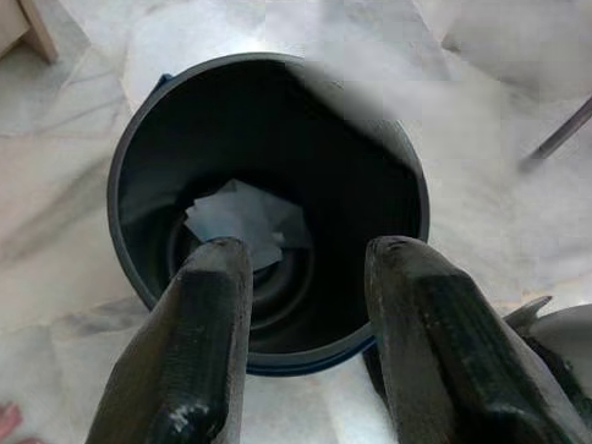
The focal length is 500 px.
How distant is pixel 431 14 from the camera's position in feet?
2.928

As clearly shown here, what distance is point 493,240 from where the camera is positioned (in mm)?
799

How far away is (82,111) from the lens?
726mm

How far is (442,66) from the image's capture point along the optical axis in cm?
87.0

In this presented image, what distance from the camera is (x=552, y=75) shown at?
0.916 m

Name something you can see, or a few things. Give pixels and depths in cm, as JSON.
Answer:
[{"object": "rubbish bin", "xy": [137, 144], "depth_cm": 43.9}]

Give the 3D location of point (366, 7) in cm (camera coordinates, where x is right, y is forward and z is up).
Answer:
(12.2, 86.7, 37.3)

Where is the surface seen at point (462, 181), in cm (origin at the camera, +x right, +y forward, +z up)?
(26.9, 81.7, 6.6)

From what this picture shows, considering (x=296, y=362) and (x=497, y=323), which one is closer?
(x=497, y=323)

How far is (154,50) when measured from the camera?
0.772m

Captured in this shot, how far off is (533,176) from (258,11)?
0.537 m

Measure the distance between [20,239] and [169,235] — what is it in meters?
0.211

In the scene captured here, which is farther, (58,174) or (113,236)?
(58,174)

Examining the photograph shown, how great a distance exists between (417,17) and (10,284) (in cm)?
78.3

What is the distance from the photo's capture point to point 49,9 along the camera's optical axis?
753 mm

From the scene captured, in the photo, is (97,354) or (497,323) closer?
(497,323)

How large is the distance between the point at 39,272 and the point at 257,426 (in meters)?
0.358

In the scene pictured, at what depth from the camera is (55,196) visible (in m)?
0.688
